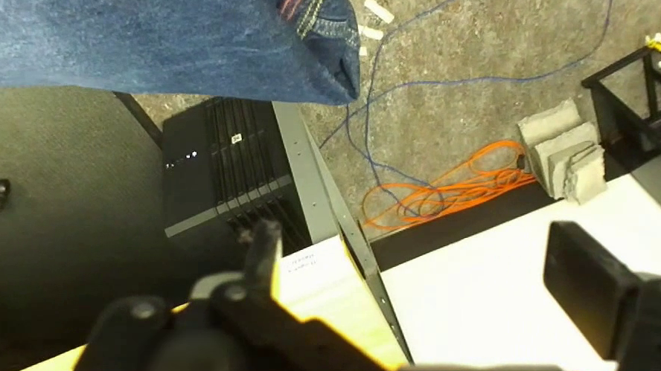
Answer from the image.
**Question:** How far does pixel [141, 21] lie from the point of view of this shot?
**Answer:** Estimated at 35.1 cm.

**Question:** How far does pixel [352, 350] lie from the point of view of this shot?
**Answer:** Estimated at 9.3 cm.

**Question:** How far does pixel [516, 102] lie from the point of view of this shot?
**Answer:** Estimated at 183.4 cm.

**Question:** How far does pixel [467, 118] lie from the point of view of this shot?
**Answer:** Estimated at 183.4 cm.

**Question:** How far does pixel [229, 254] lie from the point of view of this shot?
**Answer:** Estimated at 139.1 cm.

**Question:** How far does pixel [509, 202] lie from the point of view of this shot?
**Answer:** Estimated at 210.3 cm.

